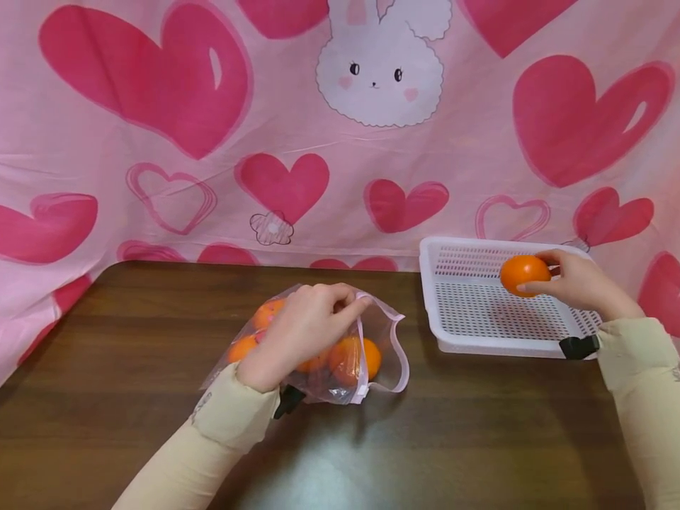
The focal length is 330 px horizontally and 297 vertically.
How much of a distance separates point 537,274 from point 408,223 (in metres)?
0.245

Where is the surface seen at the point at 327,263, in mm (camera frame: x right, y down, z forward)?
(-24, 21, 708)

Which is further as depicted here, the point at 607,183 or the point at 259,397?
the point at 607,183

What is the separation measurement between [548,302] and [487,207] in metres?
0.258

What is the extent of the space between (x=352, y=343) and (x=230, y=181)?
369 mm

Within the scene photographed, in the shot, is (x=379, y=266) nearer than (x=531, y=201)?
No

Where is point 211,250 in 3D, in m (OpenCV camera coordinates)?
(-0.261, -0.011, 0.710)

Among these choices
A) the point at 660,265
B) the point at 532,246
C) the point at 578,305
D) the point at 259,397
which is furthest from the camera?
the point at 532,246

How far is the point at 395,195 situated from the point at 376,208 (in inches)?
1.71

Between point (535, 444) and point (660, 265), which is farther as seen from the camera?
point (660, 265)

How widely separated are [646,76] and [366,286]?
1.928 feet

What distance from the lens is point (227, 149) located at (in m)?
0.527

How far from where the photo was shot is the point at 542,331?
0.586m

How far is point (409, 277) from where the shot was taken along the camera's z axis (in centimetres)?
70.7

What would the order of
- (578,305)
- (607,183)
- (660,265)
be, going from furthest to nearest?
(607,183), (660,265), (578,305)

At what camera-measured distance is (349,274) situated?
2.450ft

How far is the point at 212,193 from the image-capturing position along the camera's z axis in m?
0.598

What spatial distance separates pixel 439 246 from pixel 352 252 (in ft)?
0.584

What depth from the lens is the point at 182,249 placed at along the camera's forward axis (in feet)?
2.318

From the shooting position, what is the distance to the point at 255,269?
0.745m

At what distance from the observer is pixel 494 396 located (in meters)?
0.496

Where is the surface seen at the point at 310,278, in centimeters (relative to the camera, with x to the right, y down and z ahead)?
(-6.4, 5.8, 74.0)

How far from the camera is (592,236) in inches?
24.71
